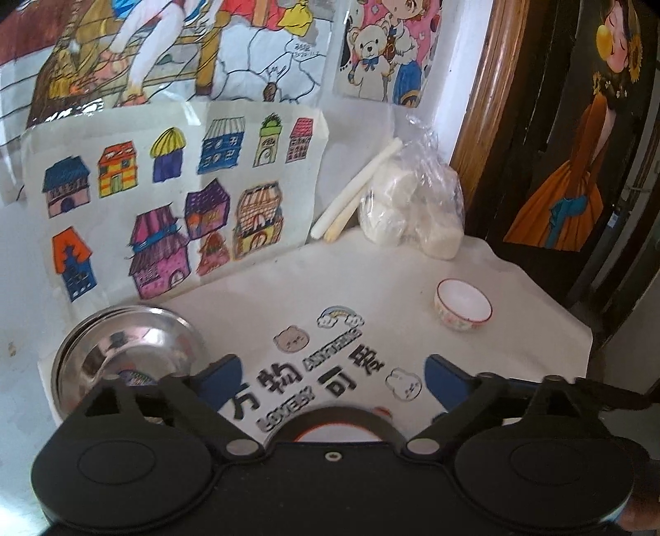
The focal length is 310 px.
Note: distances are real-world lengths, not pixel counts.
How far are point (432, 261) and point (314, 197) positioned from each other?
23.8cm

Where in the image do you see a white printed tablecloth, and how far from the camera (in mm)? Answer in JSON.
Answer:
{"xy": [392, 280], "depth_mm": 467}

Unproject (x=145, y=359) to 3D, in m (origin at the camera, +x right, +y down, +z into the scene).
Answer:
(-0.189, 0.076, 0.264)

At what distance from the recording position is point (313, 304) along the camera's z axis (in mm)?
396

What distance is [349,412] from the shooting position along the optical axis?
228 millimetres

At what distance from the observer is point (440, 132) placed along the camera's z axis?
0.60 m

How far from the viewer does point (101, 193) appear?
8.50 inches

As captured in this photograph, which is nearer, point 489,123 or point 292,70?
point 292,70

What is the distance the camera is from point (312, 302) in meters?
0.40

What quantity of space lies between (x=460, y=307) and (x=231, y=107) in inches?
15.64

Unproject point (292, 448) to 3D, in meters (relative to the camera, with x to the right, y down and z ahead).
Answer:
(-0.009, 0.035, 0.059)

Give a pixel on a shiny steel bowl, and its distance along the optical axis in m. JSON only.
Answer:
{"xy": [124, 355], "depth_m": 0.258}

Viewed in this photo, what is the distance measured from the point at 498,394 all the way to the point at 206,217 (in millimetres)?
338

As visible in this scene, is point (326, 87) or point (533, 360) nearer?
point (326, 87)

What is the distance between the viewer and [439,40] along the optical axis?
0.44 m

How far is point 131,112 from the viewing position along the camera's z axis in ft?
0.64

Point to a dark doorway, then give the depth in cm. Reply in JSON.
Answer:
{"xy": [578, 165], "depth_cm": 74.9}

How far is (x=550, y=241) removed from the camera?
3.166 feet

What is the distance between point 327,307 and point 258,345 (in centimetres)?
10.8

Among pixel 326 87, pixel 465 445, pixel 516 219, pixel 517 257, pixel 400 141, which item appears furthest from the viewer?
pixel 517 257
